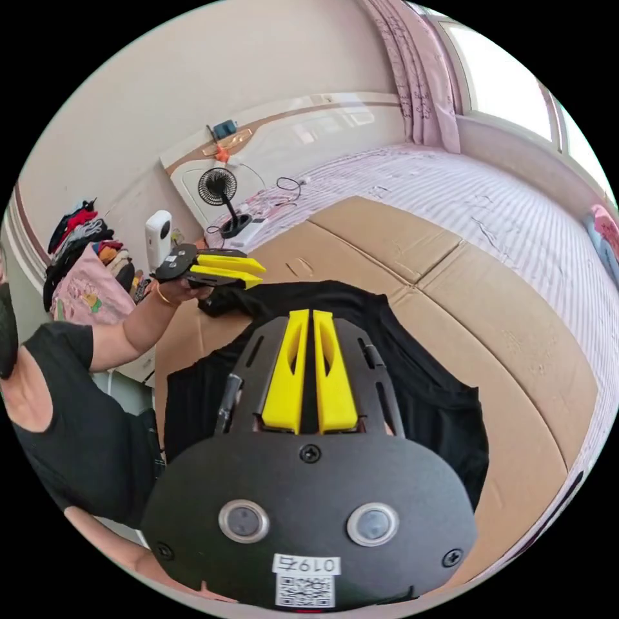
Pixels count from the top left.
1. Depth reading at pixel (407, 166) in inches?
approximately 33.6 inches
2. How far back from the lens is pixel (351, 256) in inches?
approximately 19.2 inches
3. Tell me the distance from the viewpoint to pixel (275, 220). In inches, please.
approximately 31.0 inches
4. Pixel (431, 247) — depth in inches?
approximately 16.5 inches
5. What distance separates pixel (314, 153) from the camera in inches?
approximately 40.3 inches
